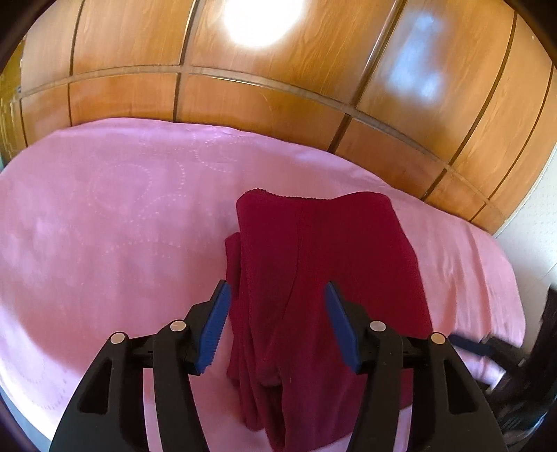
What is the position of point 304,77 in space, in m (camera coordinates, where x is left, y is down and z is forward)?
(-0.055, -0.328, 0.368)

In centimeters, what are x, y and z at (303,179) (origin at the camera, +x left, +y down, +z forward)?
(-4.4, -9.5, 37.9)

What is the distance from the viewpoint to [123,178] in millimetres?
251

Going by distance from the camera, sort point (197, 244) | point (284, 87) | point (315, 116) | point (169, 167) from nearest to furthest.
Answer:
1. point (197, 244)
2. point (169, 167)
3. point (284, 87)
4. point (315, 116)

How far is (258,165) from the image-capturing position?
36.4 cm

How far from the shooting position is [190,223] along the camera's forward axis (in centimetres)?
24.3

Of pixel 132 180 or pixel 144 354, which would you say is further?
pixel 132 180

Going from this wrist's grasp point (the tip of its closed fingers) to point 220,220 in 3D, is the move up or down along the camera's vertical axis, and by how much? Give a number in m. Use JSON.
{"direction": "up", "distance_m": 0.049}

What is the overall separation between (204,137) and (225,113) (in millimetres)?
102

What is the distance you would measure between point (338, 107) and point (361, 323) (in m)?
0.479

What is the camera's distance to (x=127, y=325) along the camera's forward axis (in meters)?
0.146

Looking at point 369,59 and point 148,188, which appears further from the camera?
point 369,59

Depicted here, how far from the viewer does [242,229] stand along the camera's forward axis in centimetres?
18.9

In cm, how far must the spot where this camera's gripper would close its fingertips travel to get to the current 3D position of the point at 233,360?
8.7

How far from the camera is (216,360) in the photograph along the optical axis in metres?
0.158

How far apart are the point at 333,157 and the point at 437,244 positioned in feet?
1.068

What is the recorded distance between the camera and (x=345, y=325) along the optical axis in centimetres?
8.2

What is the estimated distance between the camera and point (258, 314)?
0.150m

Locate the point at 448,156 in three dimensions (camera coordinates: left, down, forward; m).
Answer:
(-0.524, -0.234, 0.478)

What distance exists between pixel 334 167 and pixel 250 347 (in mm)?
418

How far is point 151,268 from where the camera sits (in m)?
0.191

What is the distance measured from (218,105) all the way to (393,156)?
46.5 centimetres

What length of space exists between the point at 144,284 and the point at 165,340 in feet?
0.479

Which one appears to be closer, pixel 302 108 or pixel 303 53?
pixel 303 53

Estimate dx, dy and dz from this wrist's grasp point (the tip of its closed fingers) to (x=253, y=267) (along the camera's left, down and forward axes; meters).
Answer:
(0.020, -0.007, 0.039)

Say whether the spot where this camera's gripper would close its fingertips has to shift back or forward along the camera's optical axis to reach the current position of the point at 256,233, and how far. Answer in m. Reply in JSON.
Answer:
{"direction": "forward", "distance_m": 0.056}

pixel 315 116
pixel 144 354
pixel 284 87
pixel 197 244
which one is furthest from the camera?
pixel 315 116
